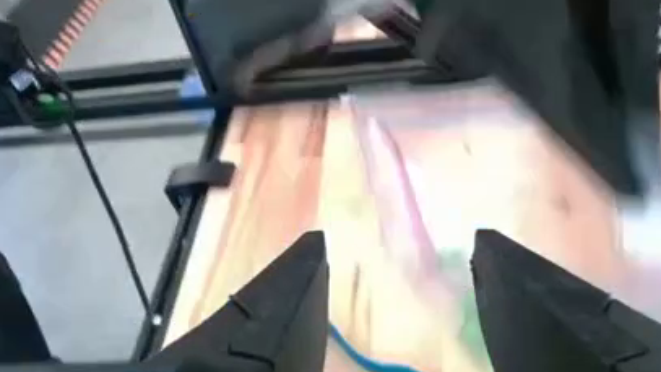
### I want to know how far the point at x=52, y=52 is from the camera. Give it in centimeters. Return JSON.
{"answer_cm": 217.7}

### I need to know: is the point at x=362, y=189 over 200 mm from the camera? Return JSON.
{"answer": true}

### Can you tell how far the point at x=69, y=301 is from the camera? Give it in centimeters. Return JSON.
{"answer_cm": 135.9}

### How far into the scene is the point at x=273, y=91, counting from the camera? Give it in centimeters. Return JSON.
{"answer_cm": 52.7}

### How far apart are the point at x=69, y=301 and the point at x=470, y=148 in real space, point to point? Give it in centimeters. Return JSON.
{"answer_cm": 124.6}

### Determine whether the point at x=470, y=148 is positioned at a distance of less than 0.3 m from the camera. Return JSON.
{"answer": false}

